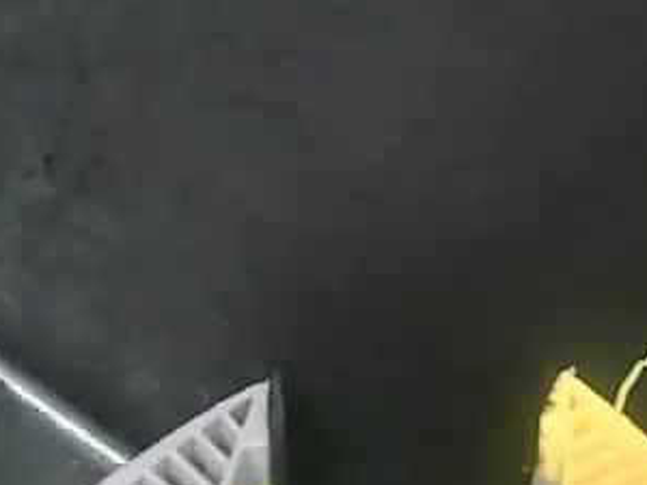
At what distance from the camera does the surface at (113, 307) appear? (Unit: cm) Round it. 12 centimeters
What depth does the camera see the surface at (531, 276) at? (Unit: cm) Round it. 12 centimeters
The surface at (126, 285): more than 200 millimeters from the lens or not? no
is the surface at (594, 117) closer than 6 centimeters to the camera no
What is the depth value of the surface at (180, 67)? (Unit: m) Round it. 0.12 meters
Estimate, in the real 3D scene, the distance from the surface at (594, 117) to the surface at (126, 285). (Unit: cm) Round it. 6 centimeters
